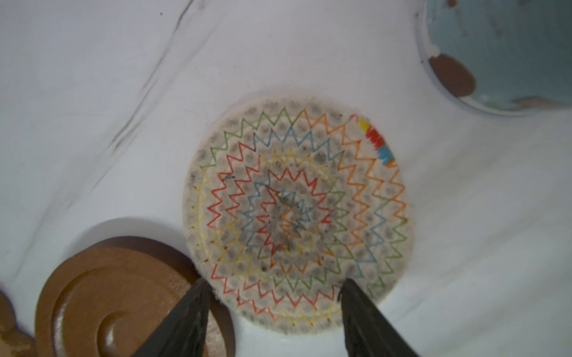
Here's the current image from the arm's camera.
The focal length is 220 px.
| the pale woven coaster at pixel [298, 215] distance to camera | 9.9cm. |
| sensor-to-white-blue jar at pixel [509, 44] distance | 6.0cm. |
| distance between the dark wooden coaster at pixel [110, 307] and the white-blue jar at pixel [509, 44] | 18.5cm. |
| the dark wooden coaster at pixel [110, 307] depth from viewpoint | 11.1cm. |
